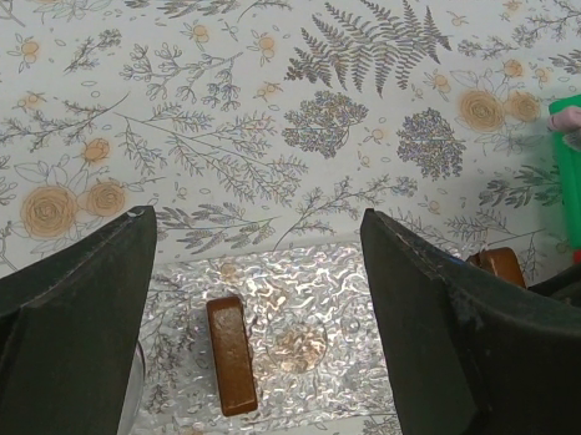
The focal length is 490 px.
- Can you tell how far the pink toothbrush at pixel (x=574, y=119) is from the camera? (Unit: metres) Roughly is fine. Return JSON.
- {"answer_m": 0.36}
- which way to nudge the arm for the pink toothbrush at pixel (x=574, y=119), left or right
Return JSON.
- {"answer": "right"}
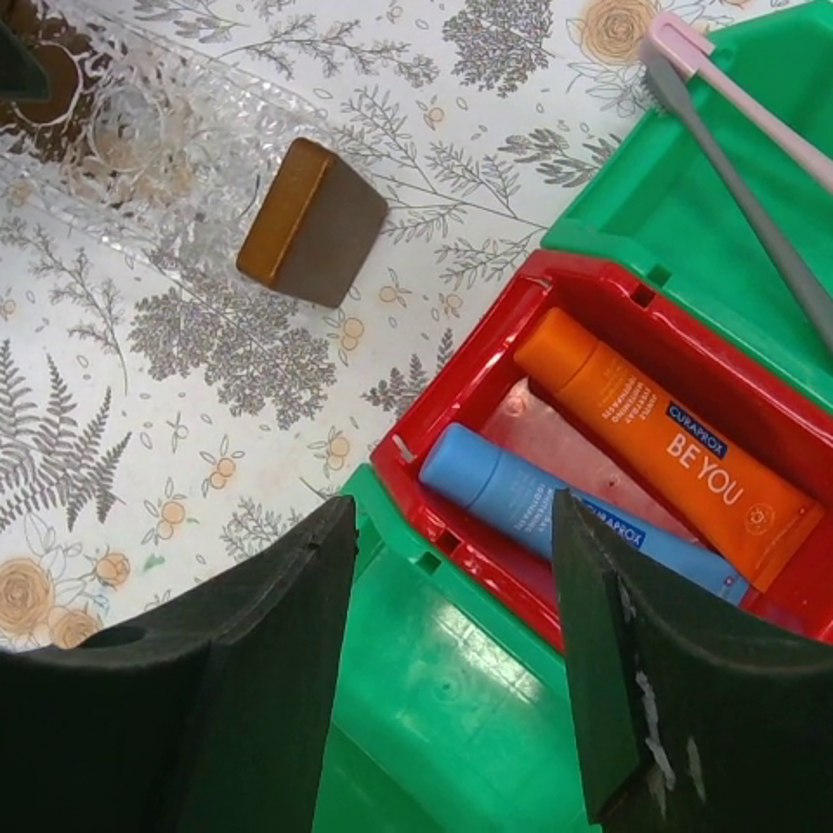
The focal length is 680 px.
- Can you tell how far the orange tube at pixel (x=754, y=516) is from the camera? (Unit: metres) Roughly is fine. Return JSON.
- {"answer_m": 0.28}
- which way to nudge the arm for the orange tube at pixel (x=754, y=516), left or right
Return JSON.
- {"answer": "right"}
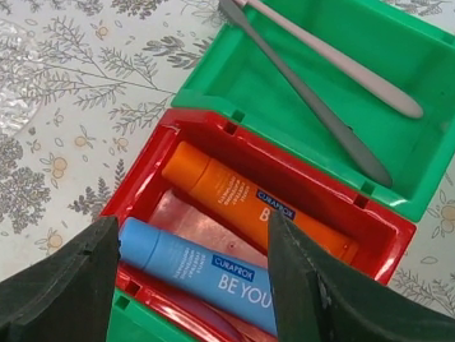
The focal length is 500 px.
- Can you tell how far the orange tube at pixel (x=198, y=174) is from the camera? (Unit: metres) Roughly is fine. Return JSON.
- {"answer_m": 0.33}
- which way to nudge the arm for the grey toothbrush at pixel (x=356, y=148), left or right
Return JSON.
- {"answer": "right"}
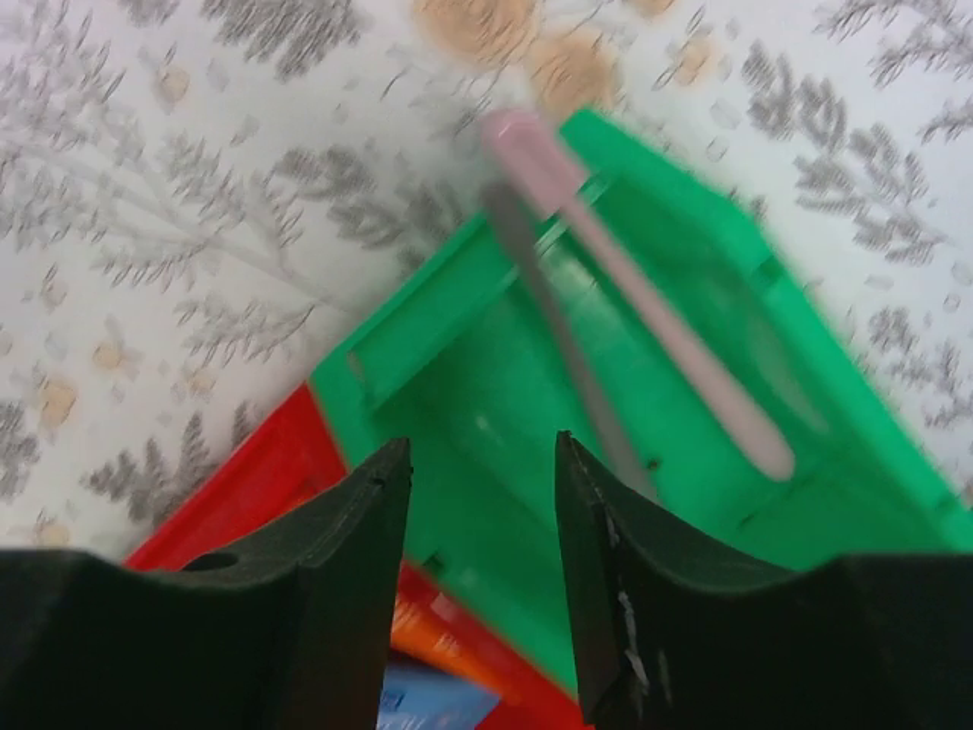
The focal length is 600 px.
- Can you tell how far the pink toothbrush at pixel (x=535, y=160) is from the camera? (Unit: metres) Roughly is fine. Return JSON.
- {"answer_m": 0.15}
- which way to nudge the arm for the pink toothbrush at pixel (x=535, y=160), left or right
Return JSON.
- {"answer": "right"}
